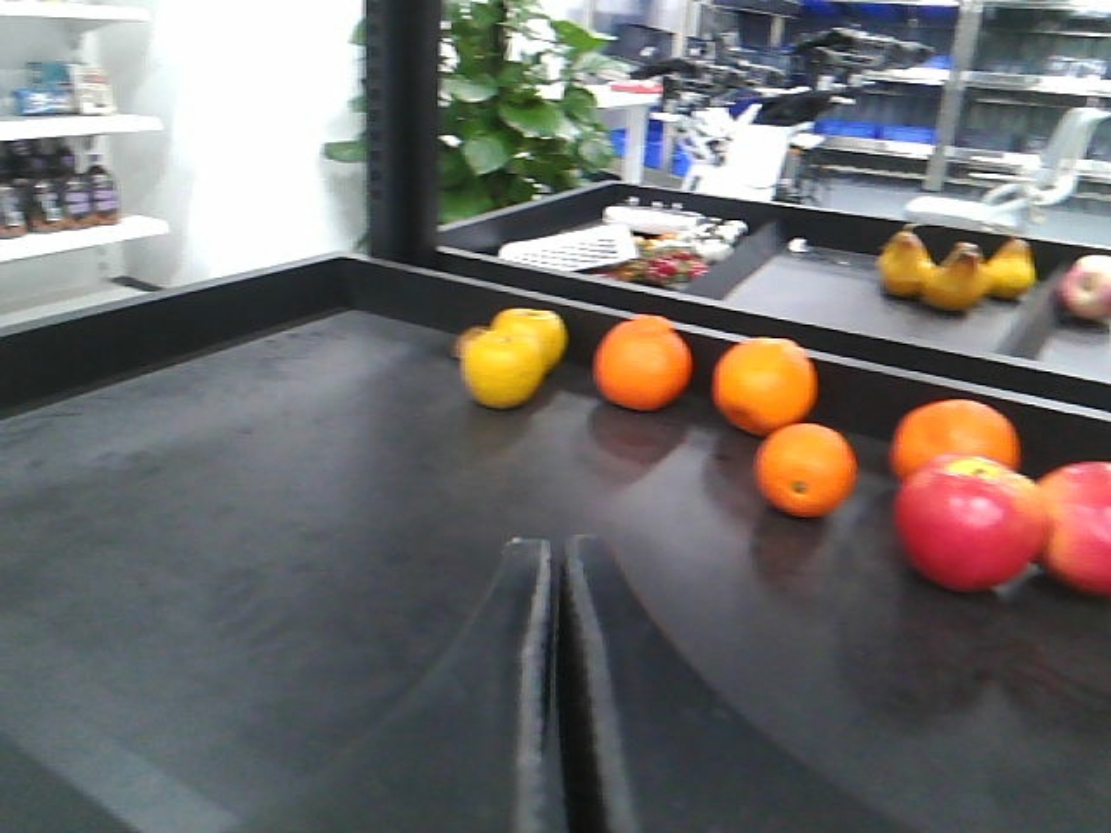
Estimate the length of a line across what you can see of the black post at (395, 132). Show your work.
True size ~ 8.8 cm
Endpoints: (368, 132), (438, 132)
Size in the image = 438 - 368 = 70 px
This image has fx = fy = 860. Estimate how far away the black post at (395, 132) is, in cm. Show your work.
Depth = focal length * true size / size in the image = 860 * 8.8 / 70 = 108.1 cm
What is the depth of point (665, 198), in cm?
176.2
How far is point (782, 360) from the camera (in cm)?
81.8
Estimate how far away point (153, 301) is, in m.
0.909
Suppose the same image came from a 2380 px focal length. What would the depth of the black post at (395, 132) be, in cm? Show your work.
Depth = focal length * true size / size in the image = 2380 * 8.8 / 70 = 299.2 cm
